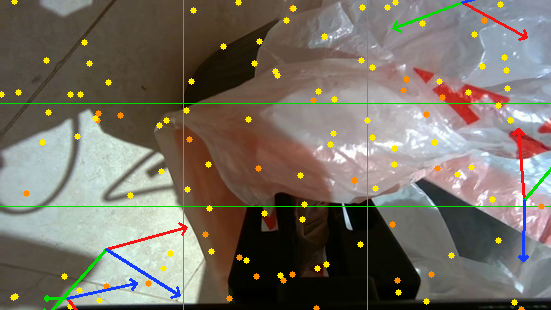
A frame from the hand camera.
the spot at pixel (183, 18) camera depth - 34.9 centimeters.
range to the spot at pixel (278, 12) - 41.5 centimeters.
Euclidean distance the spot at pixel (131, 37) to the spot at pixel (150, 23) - 2.7 centimeters.
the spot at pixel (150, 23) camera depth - 32.9 centimeters.
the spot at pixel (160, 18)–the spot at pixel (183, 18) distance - 2.8 centimeters.
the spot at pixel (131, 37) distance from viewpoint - 32.3 centimeters.
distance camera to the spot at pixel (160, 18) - 33.4 centimeters.
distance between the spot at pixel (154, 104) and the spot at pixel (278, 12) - 22.5 centimeters.
